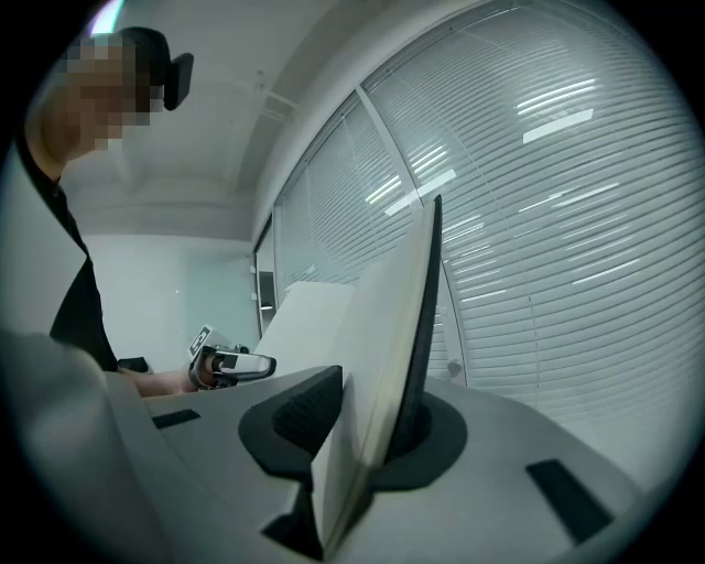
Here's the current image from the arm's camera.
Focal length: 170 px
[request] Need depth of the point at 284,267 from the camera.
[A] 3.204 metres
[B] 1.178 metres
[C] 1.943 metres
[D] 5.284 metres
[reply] B
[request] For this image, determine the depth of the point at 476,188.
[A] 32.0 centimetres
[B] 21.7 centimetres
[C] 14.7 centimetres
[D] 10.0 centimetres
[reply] A
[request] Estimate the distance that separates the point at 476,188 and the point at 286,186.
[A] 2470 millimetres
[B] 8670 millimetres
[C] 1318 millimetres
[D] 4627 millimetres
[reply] C
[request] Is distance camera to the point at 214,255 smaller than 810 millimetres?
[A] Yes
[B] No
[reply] B
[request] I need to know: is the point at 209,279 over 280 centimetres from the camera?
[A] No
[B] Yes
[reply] A
